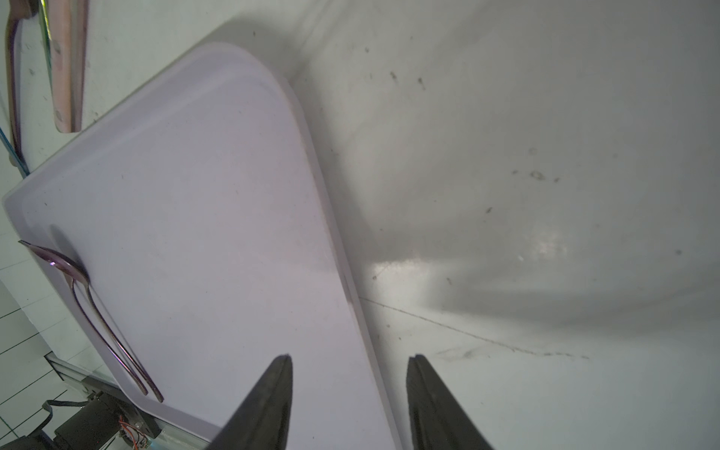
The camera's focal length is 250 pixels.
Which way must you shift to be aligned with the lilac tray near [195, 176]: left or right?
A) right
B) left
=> B) left
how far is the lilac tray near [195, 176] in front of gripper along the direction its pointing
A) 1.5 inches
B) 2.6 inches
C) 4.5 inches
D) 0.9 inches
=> B) 2.6 inches
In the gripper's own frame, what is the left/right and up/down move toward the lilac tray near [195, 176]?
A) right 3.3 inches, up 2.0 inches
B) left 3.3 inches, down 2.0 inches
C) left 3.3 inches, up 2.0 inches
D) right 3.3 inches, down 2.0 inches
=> C) left 3.3 inches, up 2.0 inches
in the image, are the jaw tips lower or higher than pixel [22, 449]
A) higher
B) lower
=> A) higher
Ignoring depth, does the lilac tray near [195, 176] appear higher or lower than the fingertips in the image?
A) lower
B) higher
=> B) higher
